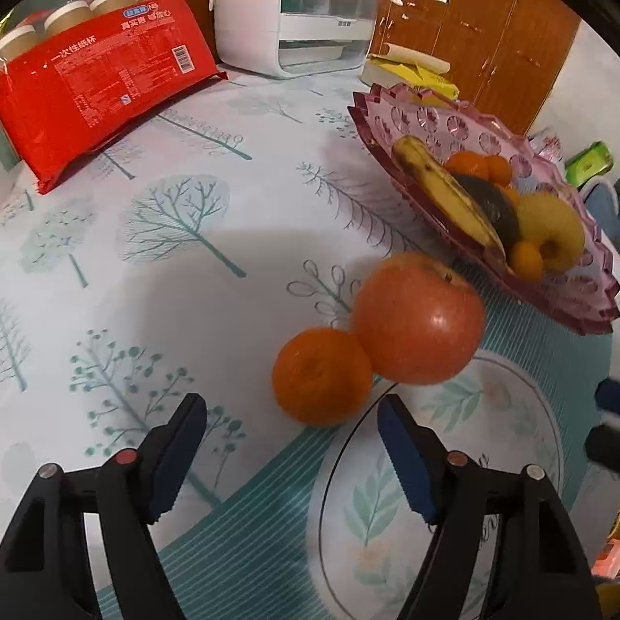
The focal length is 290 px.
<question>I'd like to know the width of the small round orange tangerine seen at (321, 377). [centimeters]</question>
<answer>4.4 centimeters</answer>
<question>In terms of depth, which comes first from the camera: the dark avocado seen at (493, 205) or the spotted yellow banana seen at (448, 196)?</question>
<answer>The spotted yellow banana</answer>
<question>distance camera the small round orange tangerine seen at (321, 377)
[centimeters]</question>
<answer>11.7 centimeters</answer>
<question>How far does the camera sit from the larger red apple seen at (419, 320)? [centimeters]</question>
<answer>11.3 centimeters</answer>
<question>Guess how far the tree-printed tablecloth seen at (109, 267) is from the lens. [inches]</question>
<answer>6.8 inches</answer>
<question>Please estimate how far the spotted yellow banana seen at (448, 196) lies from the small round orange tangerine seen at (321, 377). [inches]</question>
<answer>4.7 inches</answer>
